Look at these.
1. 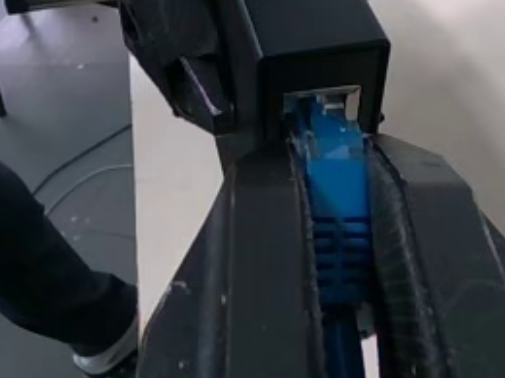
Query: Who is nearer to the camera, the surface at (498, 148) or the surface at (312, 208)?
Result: surface at (312, 208)
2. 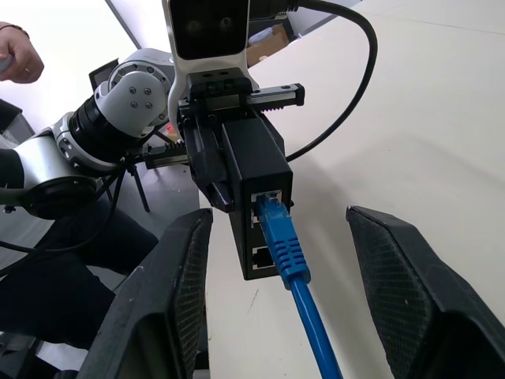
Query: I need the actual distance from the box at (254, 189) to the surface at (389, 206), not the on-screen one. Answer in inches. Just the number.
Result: 6.6
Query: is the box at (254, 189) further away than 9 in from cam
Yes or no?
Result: no
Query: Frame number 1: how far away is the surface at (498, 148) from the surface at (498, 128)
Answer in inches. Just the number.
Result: 0.3
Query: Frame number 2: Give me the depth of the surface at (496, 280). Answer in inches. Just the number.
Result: 6.8
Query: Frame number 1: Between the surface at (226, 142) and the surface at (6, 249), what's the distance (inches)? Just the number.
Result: 30.5
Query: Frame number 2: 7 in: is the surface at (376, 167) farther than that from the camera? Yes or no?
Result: yes
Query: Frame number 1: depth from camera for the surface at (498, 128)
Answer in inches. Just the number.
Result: 10.2
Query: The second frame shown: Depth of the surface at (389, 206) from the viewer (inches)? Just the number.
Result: 9.6
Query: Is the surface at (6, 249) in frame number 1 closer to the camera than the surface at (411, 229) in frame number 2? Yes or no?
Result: no
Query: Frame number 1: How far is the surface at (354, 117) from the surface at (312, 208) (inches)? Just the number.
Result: 1.3
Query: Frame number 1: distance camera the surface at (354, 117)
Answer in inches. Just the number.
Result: 4.5
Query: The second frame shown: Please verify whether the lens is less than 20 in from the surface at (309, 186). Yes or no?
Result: yes
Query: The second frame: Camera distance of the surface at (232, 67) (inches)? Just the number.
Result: 7.0
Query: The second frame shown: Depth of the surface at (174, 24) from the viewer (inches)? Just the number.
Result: 5.8
